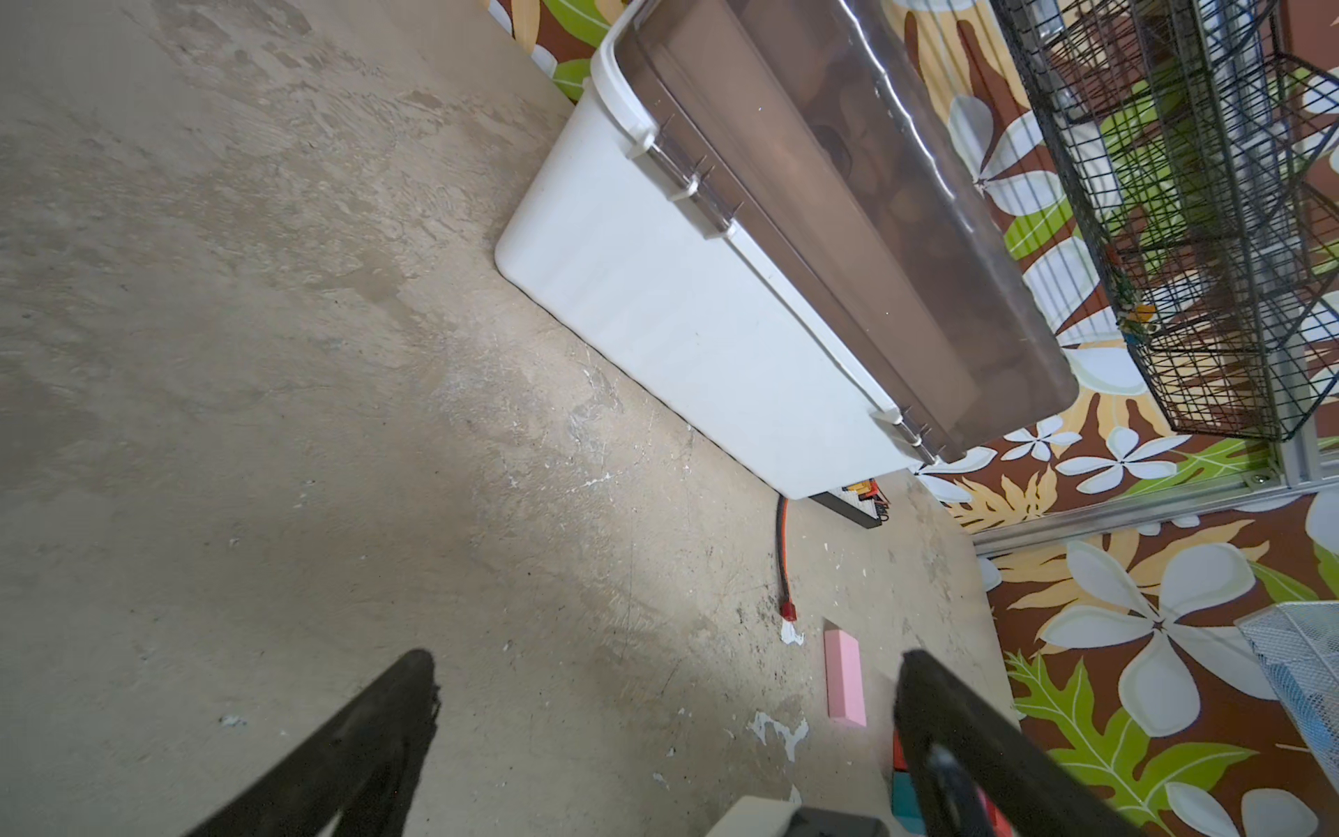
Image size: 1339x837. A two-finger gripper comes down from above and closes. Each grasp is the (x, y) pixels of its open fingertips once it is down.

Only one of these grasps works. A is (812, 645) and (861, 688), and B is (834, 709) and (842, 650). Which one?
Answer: A

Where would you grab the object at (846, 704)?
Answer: [[833, 623], [849, 740]]

